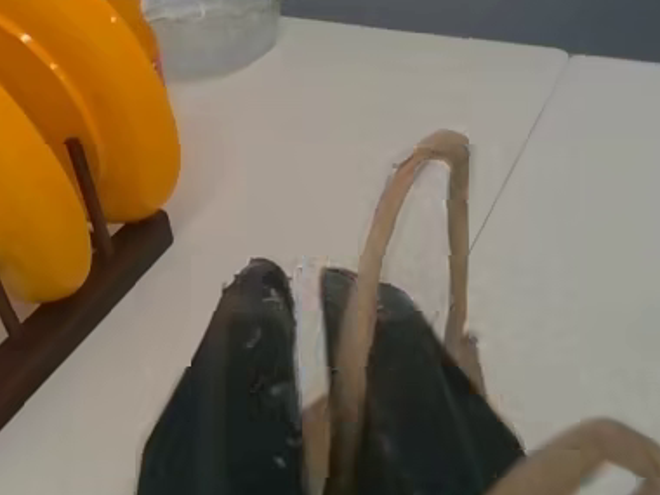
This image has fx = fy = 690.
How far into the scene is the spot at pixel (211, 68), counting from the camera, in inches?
~22.6 in

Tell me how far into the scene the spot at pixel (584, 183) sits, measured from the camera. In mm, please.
~430 mm

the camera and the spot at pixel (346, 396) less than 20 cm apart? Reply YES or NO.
YES

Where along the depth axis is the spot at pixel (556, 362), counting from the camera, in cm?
~32.6 cm

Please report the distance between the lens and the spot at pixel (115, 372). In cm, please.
~32.9 cm

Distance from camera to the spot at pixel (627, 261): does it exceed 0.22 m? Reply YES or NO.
YES

